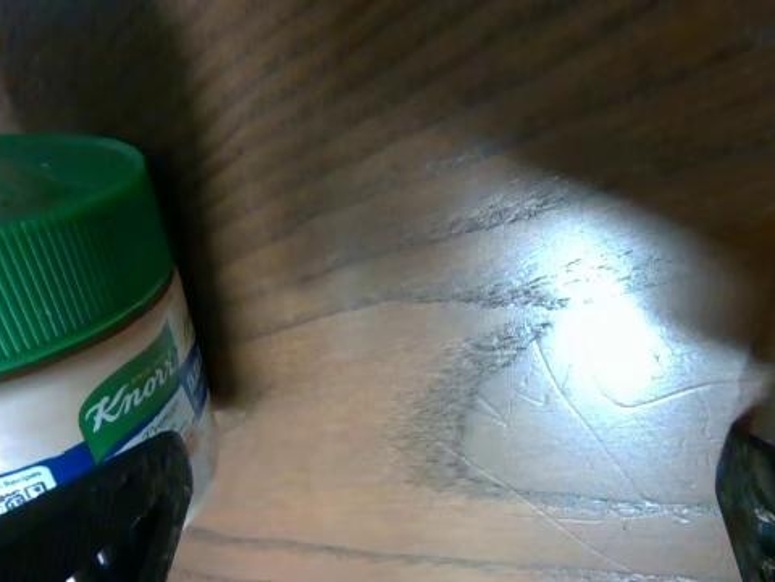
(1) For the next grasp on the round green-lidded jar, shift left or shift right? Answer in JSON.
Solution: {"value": "left"}
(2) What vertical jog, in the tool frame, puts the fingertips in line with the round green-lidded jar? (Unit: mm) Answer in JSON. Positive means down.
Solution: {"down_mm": -22}
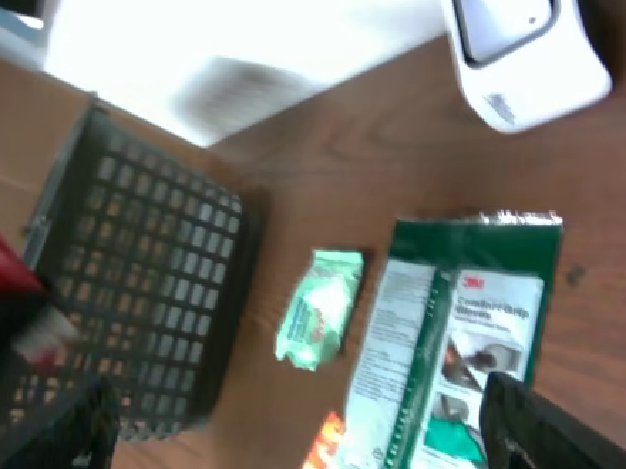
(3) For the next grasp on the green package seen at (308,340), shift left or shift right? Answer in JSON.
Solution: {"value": "right"}
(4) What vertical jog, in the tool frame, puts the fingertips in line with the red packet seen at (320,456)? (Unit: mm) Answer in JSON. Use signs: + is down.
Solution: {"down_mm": 256}
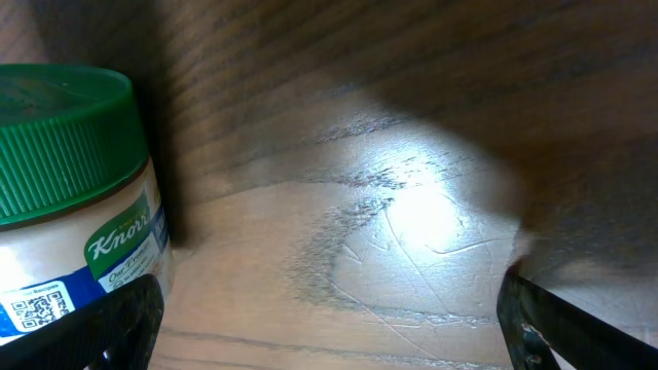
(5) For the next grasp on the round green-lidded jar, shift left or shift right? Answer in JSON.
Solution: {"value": "left"}
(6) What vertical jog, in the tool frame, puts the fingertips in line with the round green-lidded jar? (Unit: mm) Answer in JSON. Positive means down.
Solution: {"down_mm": -24}
